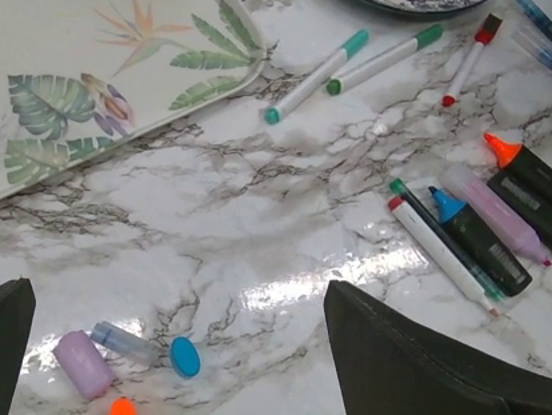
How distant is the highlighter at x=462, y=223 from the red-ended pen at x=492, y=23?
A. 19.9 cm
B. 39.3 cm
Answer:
A.
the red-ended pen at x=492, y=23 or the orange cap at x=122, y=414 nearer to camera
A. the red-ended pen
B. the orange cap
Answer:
B.
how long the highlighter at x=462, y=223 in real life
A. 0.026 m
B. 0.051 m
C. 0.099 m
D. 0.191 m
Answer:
C.
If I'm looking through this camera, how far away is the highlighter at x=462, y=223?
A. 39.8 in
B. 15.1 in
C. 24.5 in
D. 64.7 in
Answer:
B.
